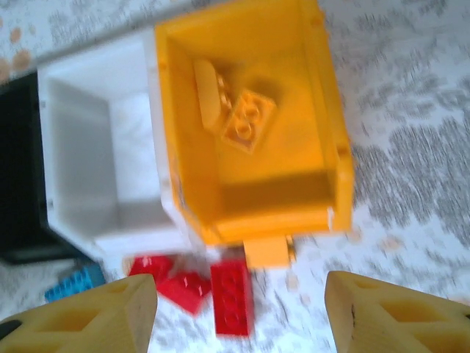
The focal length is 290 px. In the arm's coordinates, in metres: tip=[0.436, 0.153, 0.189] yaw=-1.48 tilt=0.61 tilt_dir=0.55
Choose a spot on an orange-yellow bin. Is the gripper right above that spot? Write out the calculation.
Orange-yellow bin: pixel (334, 159)
Going straight down, the gripper lands at: (291, 237)
Error right in the picture ≈ 0.034 m
Error up in the picture ≈ 0.055 m
Picture right, in the arm's axes = (cos(yaw), sin(yaw)) = (cos(-1.48), sin(-1.48)) = (0.091, -0.996)
Picture up, in the arm's axes = (-sin(yaw), cos(yaw)) = (0.996, 0.091)
Move = error right × picture right + error up × picture up = 0.034 × (0.091, -0.996) + 0.055 × (0.996, 0.091) = (0.058, -0.029) m
Goal = tip + move = (0.436, 0.153) + (0.058, -0.029) = (0.494, 0.124) m
Length of the move = √(0.058² + (-0.029)²) = 0.065 m
Lined up (within 0.02 m)? 0.065 ≥ 0.02, so no
